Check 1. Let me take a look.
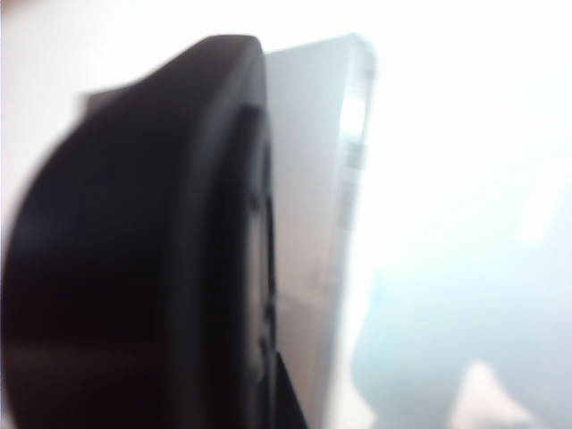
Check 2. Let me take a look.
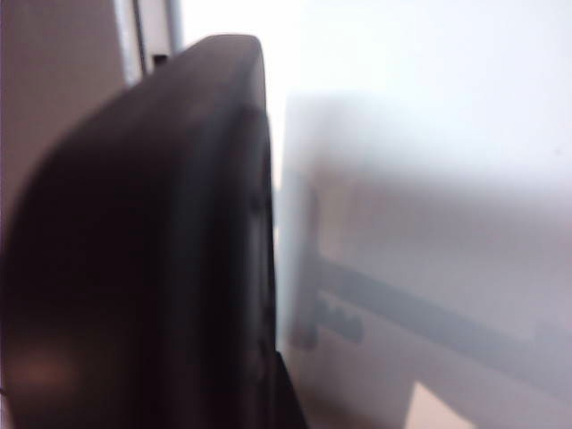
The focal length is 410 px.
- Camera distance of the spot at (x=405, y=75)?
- 3.7 in.
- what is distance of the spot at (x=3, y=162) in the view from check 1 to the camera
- 24.4 in.
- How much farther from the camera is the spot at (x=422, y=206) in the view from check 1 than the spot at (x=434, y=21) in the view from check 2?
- 4.6 in.
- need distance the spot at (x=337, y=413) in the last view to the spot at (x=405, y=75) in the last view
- 4.5 in.
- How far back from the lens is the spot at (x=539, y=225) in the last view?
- 3.4 in.
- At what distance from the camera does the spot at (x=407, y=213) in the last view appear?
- 4.1 in.
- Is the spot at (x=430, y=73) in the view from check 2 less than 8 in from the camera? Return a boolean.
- True
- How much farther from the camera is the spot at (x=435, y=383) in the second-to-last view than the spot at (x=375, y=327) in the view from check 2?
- 3.0 in.
